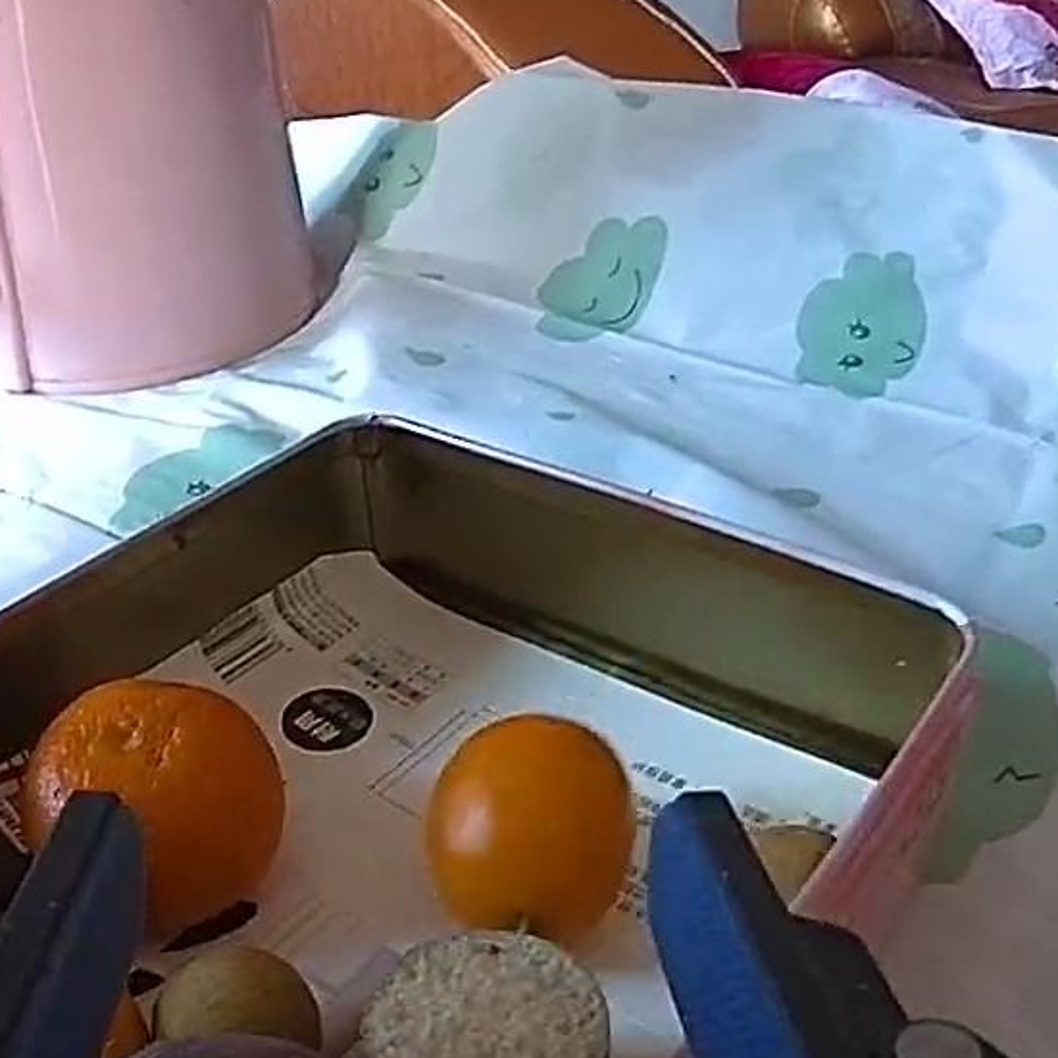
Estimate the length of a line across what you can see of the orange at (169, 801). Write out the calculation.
Actual size ≈ 4.4 cm
Endpoints: (60, 714), (263, 876)
Size in the image = sqrt((263 - 60)^2 + (876 - 714)^2) = 260 px
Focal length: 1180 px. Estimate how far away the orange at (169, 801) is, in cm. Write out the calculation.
Depth = focal length * actual size / size in the image = 1180 * 4.4 / 260 = 20.0 cm
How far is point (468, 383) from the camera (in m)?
0.358
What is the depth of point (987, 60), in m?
2.039
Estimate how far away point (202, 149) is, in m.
0.393
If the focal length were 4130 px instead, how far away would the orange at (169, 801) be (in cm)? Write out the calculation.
Depth = focal length * actual size / size in the image = 4130 * 4.4 / 260 = 69.9 cm
